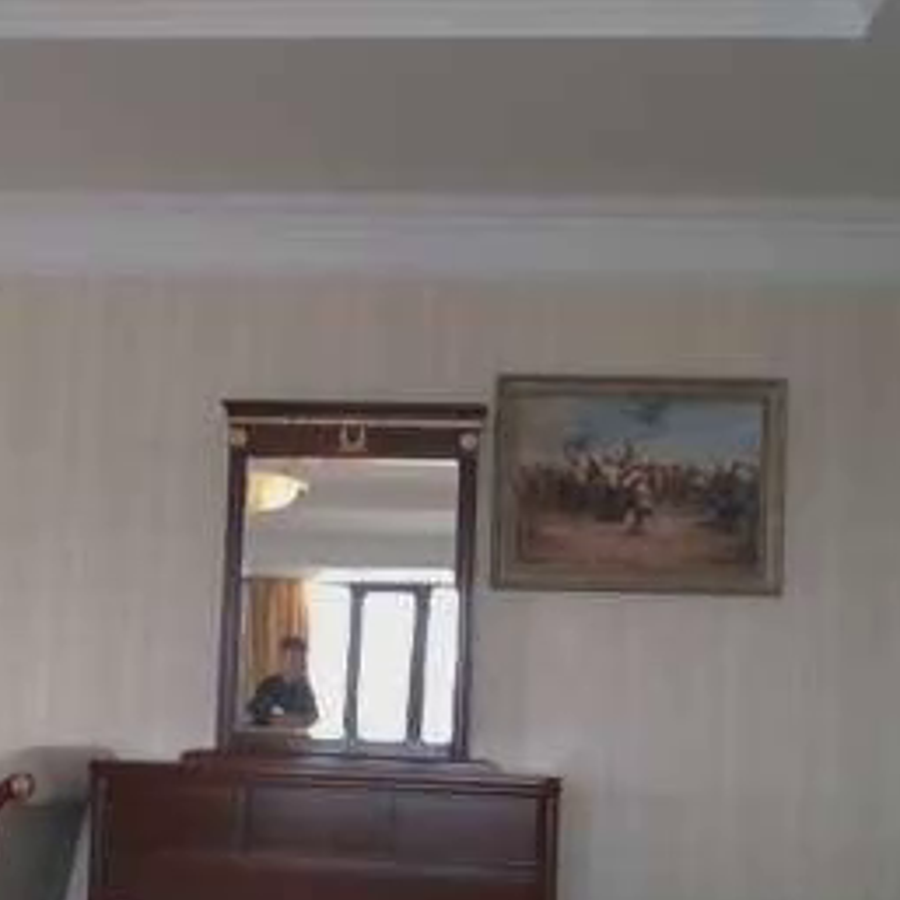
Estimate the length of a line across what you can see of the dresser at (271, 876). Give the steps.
Physical size ≈ 114.7 cm
Edges: (91, 873), (553, 881)
Apparent size = √((553 - 91)² + (881 - 873)²) = 462 px
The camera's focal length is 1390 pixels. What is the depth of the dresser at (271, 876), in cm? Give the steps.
Depth = focal length · physical size / apparent size = 1390 · 114.7 / 462 = 345.1 cm
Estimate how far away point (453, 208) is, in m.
3.964
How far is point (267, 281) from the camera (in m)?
4.031
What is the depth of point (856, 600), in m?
3.831
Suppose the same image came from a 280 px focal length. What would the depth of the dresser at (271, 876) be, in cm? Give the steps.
Depth = focal length · physical size / apparent size = 280 · 114.7 / 462 = 69.5 cm
